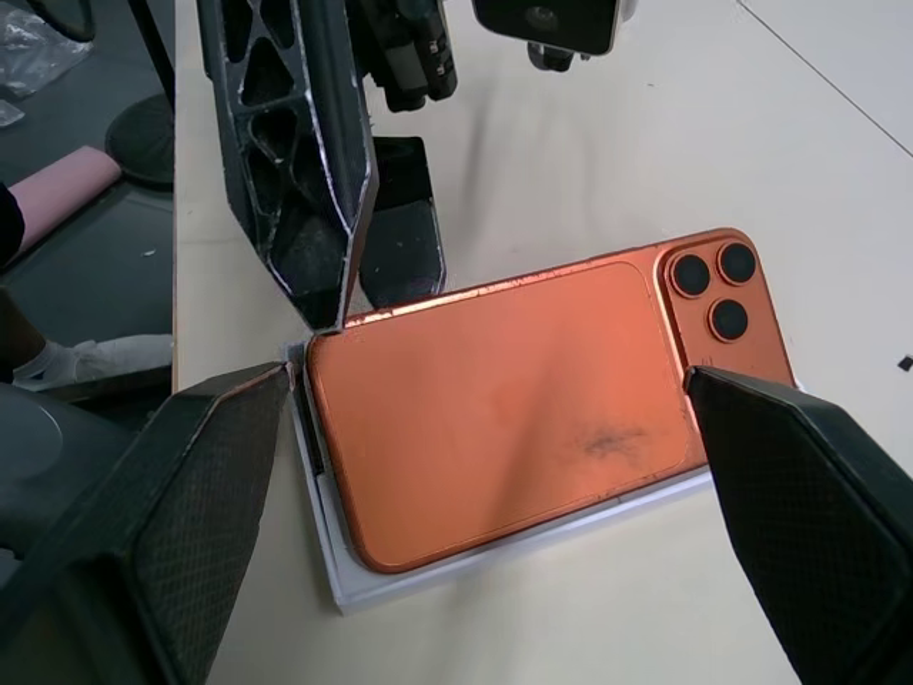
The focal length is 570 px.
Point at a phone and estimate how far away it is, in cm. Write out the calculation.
Location: (498, 408)
Edges: (519, 277), (584, 508)
Size in pixels = √((584 - 519)² + (508 - 277)²) = 240 px
Physical size ≈ 6.9 cm
Distance from the camera = focal length · physical size / size in pixels = 570 · 6.9 / 240 = 16.4 cm
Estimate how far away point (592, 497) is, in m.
0.161
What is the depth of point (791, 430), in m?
0.071
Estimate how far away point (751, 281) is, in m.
0.196
